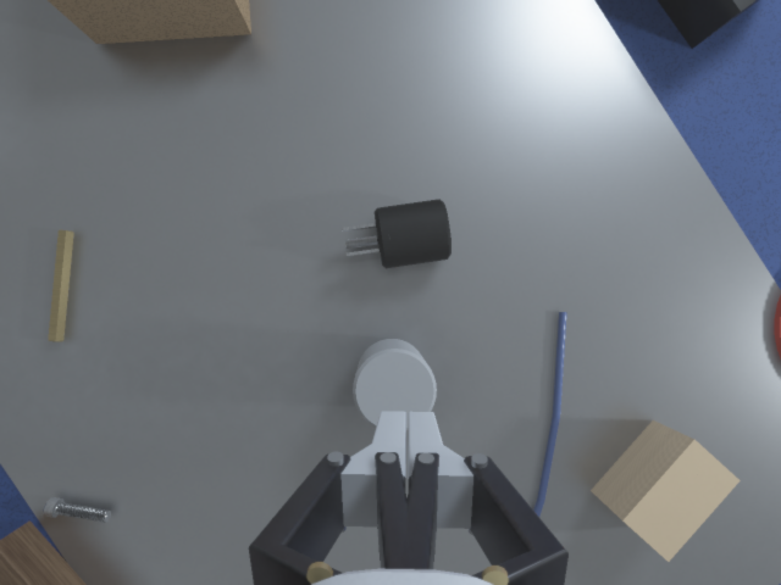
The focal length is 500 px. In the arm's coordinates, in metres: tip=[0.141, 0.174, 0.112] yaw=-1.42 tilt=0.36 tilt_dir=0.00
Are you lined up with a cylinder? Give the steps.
Cylinder: pixel (393, 380)
Going straight down, the gripper lands at: (400, 404)
Error right in the image ≈ -0.003 m
Error up in the image ≈ 0.011 m
Image right, in the arm's axes = (cos(yaw), sin(yaw)) = (cos(-1.42), sin(-1.42)) = (0.150, -0.989)
Image up, in the arm's axes = (-sin(yaw), cos(yaw)) = (0.989, 0.150)
Move = error right × image right + error up × image up = -0.003 × (0.150, -0.989) + 0.011 × (0.989, 0.150) = (0.010, 0.005) m
Target = tip + move = (0.141, 0.174) + (0.010, 0.005) = (0.151, 0.179) m
Length of the move = √(0.010² + 0.005²) = 0.011 m
Lined up (within 0.02 m)? 0.011 < 0.02, so yes
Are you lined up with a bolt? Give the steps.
Bolt: pixel (75, 511)
Going straight down, the gripper lands at: (400, 404)
Error right in the image ≈ -0.167 m
Error up in the image ≈ -0.065 m
Image right, in the arm's axes = (cos(yaw), sin(yaw)) = (cos(-1.42), sin(-1.42)) = (0.150, -0.989)
Image up, in the arm's axes = (-sin(yaw), cos(yaw)) = (0.989, 0.150)
Move = error right × image right + error up × image up = -0.167 × (0.150, -0.989) + (-0.065) × (0.989, 0.150) = (-0.089, 0.155) m
Target = tip + move = (0.141, 0.174) + (-0.089, 0.155) = (0.052, 0.329) m
Length of the move = √((-0.089)² + 0.155²) = 0.179 m
Lined up (within 0.02 m)? 0.179 ≥ 0.02, so no
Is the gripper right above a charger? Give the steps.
Charger: pixel (406, 234)
Going straight down, the gripper lands at: (400, 404)
Error right in the image ≈ 0.004 m
Error up in the image ≈ 0.077 m
Image right, in the arm's axes = (cos(yaw), sin(yaw)) = (cos(-1.42), sin(-1.42)) = (0.150, -0.989)
Image up, in the arm's axes = (-sin(yaw), cos(yaw)) = (0.989, 0.150)
Move = error right × image right + error up × image up = 0.004 × (0.150, -0.989) + 0.077 × (0.989, 0.150) = (0.077, 0.008) m
Target = tip + move = (0.141, 0.174) + (0.077, 0.008) = (0.218, 0.182) m
Length of the move = √(0.077² + 0.008²) = 0.077 m
Lined up (within 0.02 m)? 0.077 ≥ 0.02, so no
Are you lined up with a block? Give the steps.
Block: pixel (665, 488)
Going straight down, the gripper lands at: (400, 404)
Error right in the image ≈ 0.127 m
Error up in the image ≈ -0.043 m
Image right, in the arm's axes = (cos(yaw), sin(yaw)) = (cos(-1.42), sin(-1.42)) = (0.150, -0.989)
Image up, in the arm's axes = (-sin(yaw), cos(yaw)) = (0.989, 0.150)
Move = error right × image right + error up × image up = 0.127 × (0.150, -0.989) + (-0.043) × (0.989, 0.150) = (-0.023, -0.132) m
Target = tip + move = (0.141, 0.174) + (-0.023, -0.132) = (0.118, 0.042) m
Length of the move = √((-0.023)² + (-0.132)²) = 0.134 m
Lined up (within 0.02 m)? 0.134 ≥ 0.02, so no
